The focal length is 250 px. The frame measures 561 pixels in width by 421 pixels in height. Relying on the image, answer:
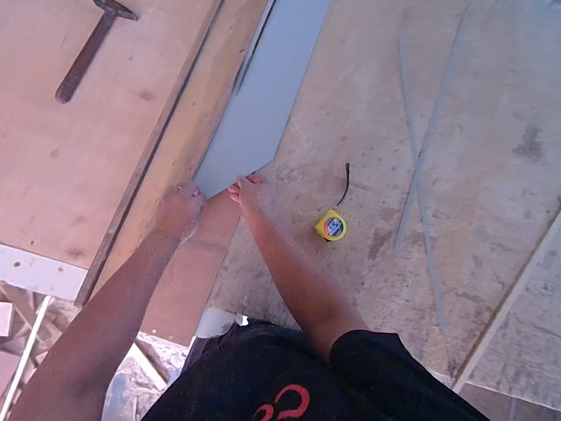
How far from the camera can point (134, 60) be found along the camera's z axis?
1.961 feet

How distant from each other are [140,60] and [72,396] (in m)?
0.669

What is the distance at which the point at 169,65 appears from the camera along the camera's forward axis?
0.611 meters

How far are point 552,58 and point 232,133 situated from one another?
35.67 inches

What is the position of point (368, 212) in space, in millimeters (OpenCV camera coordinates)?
(232, 5, 644)

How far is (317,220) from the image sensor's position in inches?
24.53

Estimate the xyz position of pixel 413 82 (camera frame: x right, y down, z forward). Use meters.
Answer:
(0.369, -0.354, 0.682)

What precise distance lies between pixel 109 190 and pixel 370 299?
2.235 ft

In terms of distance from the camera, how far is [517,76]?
2.264ft

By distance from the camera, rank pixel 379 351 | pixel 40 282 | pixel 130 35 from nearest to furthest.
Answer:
pixel 379 351 < pixel 40 282 < pixel 130 35

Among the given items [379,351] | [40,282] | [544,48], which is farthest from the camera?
[544,48]

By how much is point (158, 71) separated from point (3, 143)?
1.270 feet

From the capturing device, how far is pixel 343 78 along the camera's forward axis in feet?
2.192

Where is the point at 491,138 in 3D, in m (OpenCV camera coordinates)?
(0.576, -0.196, 0.670)

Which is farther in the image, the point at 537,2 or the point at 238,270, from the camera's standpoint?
the point at 537,2

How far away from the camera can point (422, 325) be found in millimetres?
631

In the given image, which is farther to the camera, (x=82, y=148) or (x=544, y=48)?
(x=544, y=48)

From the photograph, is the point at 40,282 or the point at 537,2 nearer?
the point at 40,282

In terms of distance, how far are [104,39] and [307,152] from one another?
0.555 m

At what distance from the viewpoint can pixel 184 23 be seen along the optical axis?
63.0cm

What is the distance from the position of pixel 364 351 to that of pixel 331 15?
787 mm

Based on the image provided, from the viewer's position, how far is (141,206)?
21.63 inches

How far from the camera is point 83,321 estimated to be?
32.2 cm
